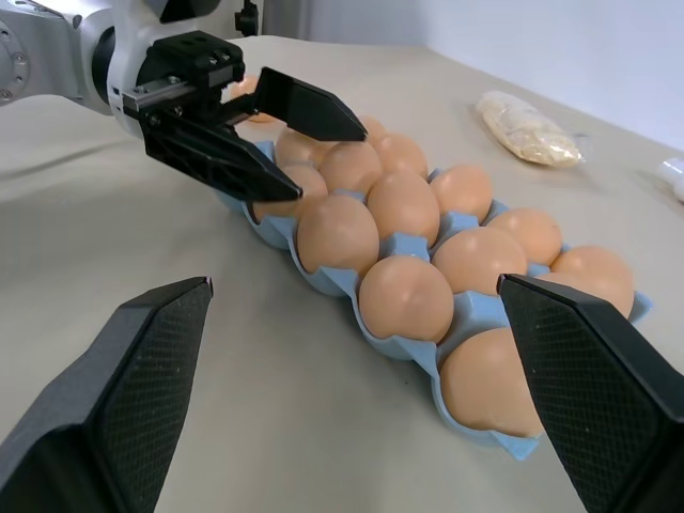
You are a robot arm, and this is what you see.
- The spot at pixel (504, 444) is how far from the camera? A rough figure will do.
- 155 millimeters
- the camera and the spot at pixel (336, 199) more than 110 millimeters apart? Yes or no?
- yes
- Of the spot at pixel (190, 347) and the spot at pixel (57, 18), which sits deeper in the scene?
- the spot at pixel (57, 18)
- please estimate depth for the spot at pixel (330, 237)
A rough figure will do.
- 202 millimeters
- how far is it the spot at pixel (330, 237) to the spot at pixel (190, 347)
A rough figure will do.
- 119 millimeters
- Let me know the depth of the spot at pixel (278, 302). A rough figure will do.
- 223 millimeters
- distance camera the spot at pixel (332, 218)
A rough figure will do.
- 205 millimeters
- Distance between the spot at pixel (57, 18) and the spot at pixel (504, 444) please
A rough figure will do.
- 284 millimeters
